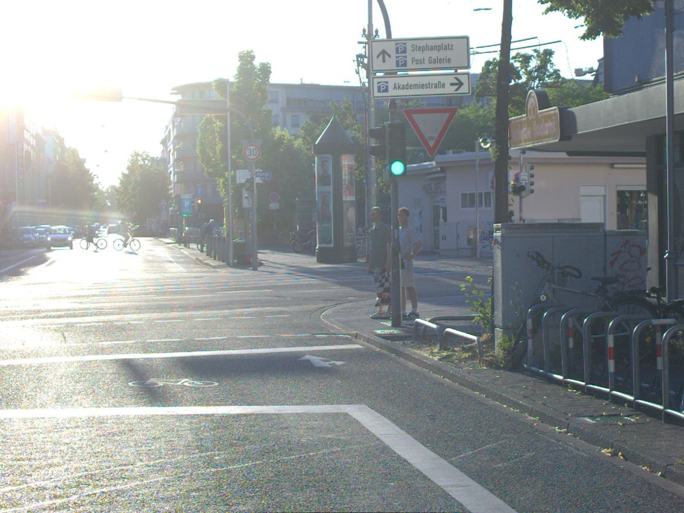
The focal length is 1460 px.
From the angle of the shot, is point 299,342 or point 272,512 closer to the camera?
point 272,512

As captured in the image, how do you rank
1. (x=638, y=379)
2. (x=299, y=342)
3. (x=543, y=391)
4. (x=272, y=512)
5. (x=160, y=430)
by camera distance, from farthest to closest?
(x=299, y=342), (x=638, y=379), (x=543, y=391), (x=160, y=430), (x=272, y=512)

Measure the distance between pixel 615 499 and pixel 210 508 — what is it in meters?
2.34

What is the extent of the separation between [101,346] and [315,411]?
23.7ft

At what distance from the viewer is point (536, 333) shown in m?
14.1

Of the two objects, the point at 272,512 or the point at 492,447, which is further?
the point at 492,447

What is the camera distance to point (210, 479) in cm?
917

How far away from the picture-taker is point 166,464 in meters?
9.67

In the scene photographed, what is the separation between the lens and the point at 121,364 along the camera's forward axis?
16.5m

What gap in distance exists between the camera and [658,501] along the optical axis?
8.47m

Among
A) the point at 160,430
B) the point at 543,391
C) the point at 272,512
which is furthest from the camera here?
the point at 543,391

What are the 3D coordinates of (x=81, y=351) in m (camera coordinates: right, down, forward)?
(-3.23, 1.17, 18.22)

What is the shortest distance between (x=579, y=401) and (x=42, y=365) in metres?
6.64

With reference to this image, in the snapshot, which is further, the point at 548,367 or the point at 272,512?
the point at 548,367

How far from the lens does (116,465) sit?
9475 mm

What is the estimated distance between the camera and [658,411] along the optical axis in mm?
11367

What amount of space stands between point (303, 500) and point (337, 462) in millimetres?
1346

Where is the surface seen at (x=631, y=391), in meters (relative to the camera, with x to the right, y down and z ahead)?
(2.59, 1.20, 13.10)

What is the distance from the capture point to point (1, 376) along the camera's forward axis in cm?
1523

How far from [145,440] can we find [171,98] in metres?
38.3

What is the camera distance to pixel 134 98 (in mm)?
47781

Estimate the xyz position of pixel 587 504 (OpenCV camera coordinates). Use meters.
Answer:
(1.39, 1.39, 8.30)

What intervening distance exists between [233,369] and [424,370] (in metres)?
2.11
